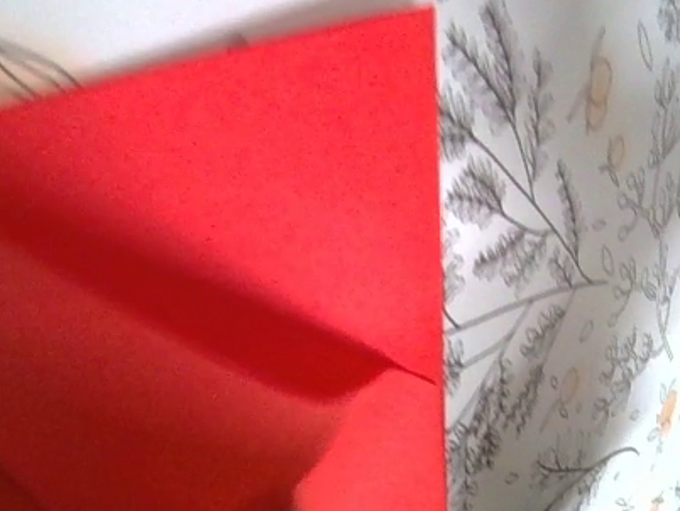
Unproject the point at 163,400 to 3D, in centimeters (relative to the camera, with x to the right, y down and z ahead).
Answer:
(-2.0, 1.6, 7.1)

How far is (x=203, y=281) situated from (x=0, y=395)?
0.024m

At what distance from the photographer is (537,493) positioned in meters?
0.161

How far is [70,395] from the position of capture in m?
0.062

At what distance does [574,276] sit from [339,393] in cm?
7.9

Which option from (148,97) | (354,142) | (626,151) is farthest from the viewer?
(626,151)

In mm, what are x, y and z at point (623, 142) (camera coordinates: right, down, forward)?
(63, -25, 154)

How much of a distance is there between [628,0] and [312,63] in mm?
93

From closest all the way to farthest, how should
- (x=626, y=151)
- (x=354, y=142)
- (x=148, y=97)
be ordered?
(x=148, y=97) → (x=354, y=142) → (x=626, y=151)

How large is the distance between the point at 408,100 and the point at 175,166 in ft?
0.122

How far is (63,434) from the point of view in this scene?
0.206ft

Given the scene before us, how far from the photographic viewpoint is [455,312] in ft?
0.380

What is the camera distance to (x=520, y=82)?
4.58 inches

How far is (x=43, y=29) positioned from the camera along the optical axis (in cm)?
5.6

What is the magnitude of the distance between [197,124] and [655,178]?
0.143 metres

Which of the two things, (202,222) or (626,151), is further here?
(626,151)

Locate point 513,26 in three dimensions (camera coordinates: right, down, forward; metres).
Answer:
(0.028, -0.037, 0.111)

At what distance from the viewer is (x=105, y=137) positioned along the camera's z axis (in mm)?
61

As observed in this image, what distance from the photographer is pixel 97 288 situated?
0.062m

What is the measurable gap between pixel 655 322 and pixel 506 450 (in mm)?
85

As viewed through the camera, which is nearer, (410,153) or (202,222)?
(202,222)

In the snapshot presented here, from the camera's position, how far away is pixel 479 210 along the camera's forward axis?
4.52 inches
